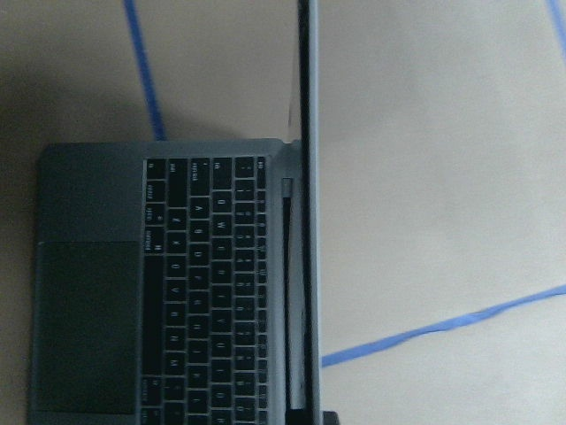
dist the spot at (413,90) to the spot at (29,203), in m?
Straight line: 0.35 meters.

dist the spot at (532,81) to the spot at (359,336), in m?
Straight line: 0.28 meters.

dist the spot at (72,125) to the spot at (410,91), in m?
Straight line: 0.30 meters.

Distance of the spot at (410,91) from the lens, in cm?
It's about 37 centimeters away.

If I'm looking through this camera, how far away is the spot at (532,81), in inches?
It's about 15 inches away.

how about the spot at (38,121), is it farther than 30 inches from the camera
no

